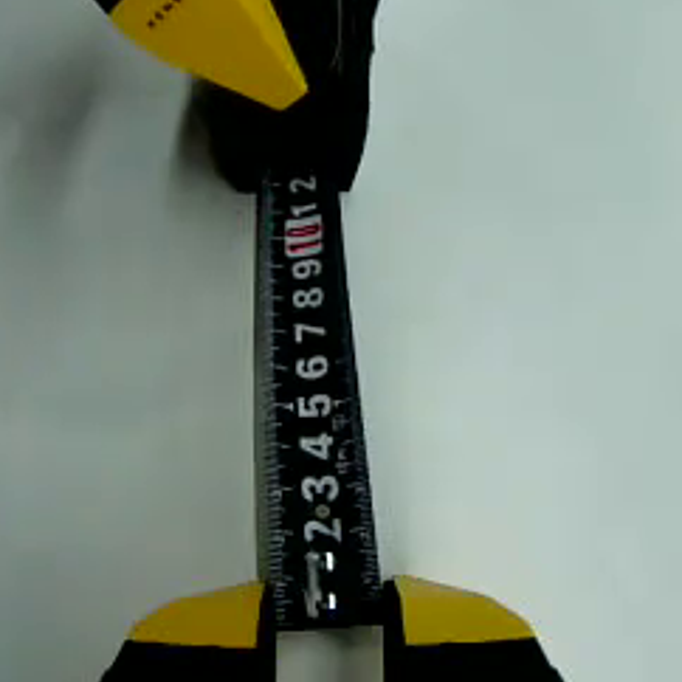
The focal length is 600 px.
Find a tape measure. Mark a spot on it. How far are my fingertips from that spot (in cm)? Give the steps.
Where the fingertips would meet: pixel (355, 574), depth ≈ 12.5 cm
Tape measure: pixel (317, 548), depth ≈ 11.5 cm
Forward = object depth − fingertip depth = 11.5 − 12.5 = -1.0 cm
Right of the fingertips ≈ -0.8 cm
Down from the fingertips ≈ -1.1 cm
Total distance = √(forward² + right² + down²) = √((-1.0)² + (-0.8)² + (-1.1)²) = 1.7 cm
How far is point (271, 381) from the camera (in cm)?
13.7
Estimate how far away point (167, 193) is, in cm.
18.6
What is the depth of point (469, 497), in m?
0.139
